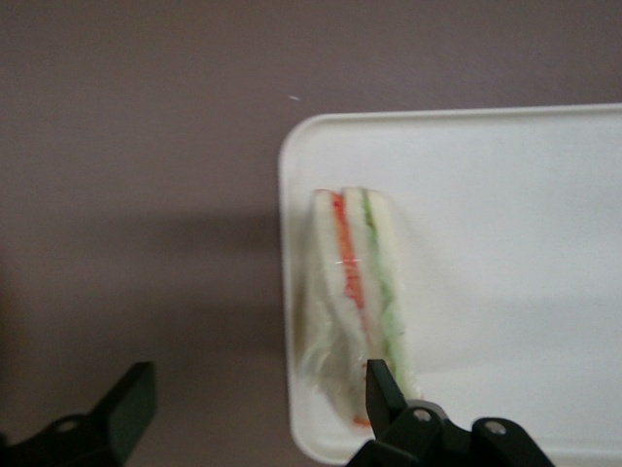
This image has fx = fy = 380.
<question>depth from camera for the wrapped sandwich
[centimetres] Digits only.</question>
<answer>21.2</answer>
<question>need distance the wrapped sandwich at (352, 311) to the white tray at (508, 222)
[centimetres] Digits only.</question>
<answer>14.0</answer>
